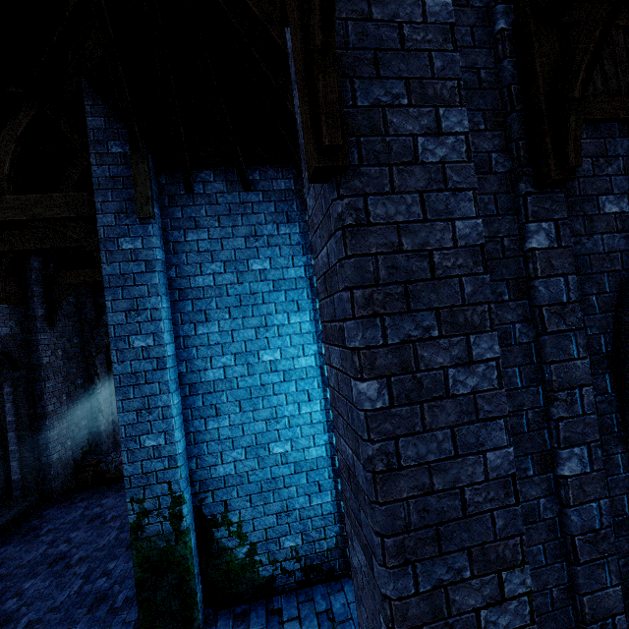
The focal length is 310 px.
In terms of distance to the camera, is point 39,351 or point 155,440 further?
point 39,351

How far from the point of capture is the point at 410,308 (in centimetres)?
203

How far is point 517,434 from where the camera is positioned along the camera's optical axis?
2666mm

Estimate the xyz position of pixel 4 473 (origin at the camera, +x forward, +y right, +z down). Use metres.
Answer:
(8.48, -8.36, 4.28)

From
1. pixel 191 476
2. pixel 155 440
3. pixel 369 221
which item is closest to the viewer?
pixel 369 221

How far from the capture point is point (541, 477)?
268 cm

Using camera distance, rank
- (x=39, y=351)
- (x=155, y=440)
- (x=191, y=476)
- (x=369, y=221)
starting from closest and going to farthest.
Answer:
(x=369, y=221), (x=155, y=440), (x=191, y=476), (x=39, y=351)

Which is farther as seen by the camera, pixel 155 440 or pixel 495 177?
pixel 155 440

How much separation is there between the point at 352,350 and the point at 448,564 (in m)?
1.48

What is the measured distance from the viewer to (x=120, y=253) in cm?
474

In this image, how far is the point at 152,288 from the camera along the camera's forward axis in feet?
15.7

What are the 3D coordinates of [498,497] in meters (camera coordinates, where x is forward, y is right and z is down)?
(2.07, 1.21, 1.20)

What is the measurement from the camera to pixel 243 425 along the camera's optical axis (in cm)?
520

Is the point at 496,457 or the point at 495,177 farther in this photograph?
the point at 495,177

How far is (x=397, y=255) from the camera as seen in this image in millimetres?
2027

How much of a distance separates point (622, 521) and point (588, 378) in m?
1.33

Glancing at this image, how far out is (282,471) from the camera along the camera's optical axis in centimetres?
526

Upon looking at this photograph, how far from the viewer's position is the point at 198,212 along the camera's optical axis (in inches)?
206

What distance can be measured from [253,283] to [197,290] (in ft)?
3.00

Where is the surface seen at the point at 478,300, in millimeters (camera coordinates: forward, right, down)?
(2107, 1097, -95)

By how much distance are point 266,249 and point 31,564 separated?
8.36 metres

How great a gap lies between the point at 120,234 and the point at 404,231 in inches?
177

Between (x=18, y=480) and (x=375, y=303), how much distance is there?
38.0ft
